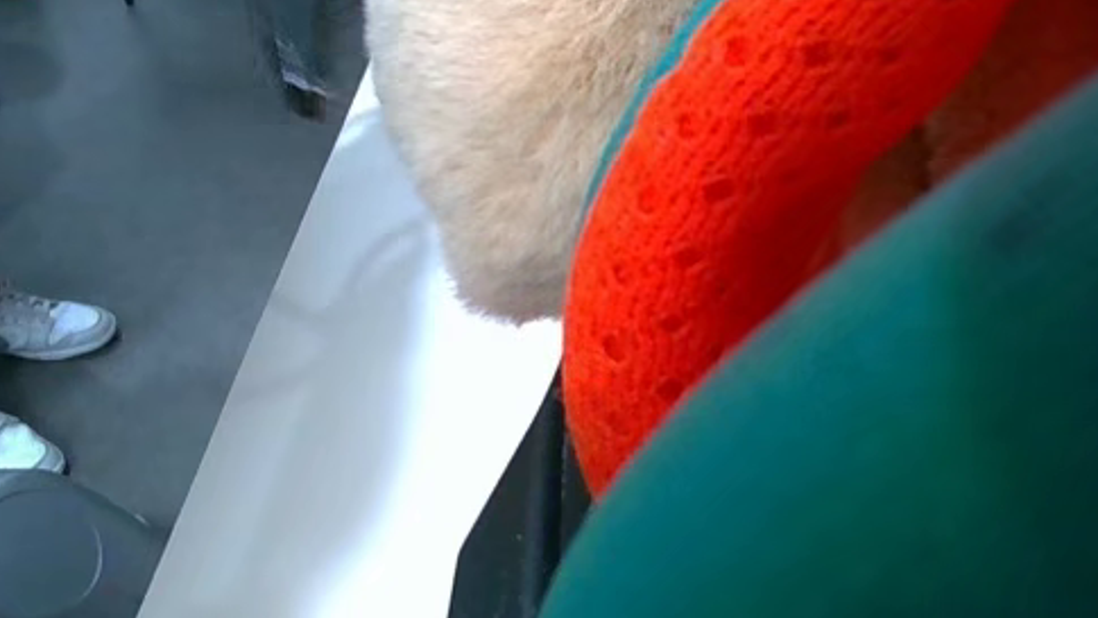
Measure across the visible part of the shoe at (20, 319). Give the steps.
True size ≈ 8.1 cm
Edges: (20, 293), (20, 356)
Apparent size = 356 - 293 = 63 px
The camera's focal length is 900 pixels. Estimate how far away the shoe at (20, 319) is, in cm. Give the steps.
Depth = focal length · true size / apparent size = 900 · 8.1 / 63 = 115.7 cm
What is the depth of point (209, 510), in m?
0.323
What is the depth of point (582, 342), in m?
0.065
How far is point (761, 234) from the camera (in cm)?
6.5
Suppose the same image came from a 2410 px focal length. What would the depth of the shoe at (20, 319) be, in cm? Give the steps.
Depth = focal length · true size / apparent size = 2410 · 8.1 / 63 = 309.9 cm
